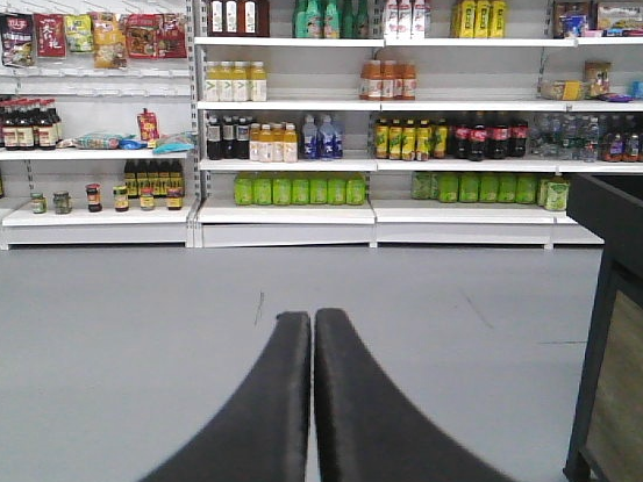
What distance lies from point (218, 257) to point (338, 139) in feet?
2.635

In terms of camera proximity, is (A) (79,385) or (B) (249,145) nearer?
(A) (79,385)

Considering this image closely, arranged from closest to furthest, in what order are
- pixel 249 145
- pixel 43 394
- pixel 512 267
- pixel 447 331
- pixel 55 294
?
pixel 43 394 → pixel 447 331 → pixel 55 294 → pixel 512 267 → pixel 249 145

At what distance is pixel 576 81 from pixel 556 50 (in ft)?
0.693

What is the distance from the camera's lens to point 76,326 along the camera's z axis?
209.9 cm

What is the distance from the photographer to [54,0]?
279.4 centimetres

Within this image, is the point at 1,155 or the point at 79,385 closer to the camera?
the point at 79,385

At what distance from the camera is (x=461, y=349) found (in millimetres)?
1966

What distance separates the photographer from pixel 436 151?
2720 mm

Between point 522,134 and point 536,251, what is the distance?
57.6 cm

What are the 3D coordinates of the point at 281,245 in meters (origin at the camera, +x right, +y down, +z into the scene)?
(-0.187, 0.022, 2.707)

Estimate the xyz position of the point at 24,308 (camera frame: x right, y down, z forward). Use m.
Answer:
(-1.143, 0.259, 2.226)

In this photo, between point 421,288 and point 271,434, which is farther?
point 421,288

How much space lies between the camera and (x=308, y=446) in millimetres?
97

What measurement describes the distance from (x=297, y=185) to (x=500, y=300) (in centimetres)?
108.8

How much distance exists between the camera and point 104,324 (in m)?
2.049

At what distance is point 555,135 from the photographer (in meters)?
2.989

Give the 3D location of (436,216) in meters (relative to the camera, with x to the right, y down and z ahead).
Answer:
(0.545, -0.117, 2.749)

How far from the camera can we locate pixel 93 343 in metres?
1.996

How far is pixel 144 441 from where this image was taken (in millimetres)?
1491

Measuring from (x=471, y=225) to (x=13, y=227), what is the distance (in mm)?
2186

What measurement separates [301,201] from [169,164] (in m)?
0.754

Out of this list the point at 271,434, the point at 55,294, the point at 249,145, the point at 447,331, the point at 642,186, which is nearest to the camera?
the point at 271,434
